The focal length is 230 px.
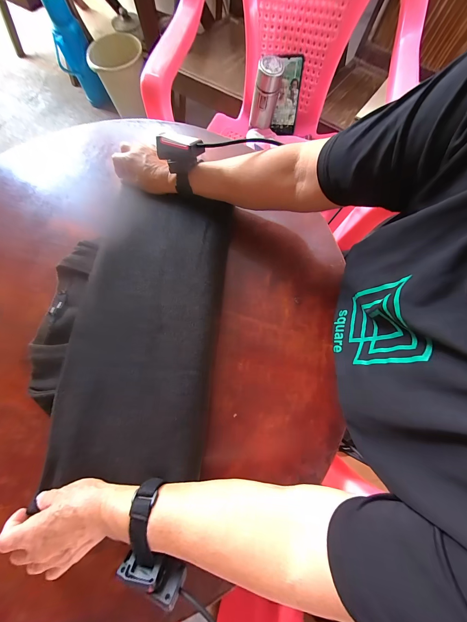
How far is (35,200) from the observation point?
1.410 feet

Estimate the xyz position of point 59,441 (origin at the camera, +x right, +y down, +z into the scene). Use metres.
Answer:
(-0.230, 0.172, 0.301)

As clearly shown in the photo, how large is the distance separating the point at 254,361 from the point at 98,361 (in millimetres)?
222

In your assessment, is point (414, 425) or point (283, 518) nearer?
point (414, 425)

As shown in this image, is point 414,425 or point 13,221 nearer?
point 414,425

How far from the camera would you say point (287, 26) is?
54.2 cm

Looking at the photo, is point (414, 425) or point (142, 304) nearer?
point (414, 425)

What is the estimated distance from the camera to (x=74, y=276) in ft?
1.247

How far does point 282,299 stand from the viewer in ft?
1.209

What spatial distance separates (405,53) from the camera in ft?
1.519

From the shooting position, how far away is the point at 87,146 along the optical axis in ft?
1.510

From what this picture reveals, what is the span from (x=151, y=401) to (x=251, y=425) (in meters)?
0.141

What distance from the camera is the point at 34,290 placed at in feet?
1.263

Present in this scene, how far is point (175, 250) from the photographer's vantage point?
36.0 cm

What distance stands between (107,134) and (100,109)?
0.959 m

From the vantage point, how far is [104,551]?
29.3cm

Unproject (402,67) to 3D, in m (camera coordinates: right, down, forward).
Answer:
(0.352, -0.506, 0.474)

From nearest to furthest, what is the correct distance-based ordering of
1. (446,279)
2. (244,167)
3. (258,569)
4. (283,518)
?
(446,279), (258,569), (283,518), (244,167)

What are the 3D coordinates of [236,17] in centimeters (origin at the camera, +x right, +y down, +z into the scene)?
(1.0, -112.4, 87.4)

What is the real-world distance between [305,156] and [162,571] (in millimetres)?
493

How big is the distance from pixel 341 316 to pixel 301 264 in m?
0.118

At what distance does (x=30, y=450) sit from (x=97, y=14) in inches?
82.73

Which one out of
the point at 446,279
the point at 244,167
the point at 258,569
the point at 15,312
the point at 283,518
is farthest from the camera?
the point at 15,312
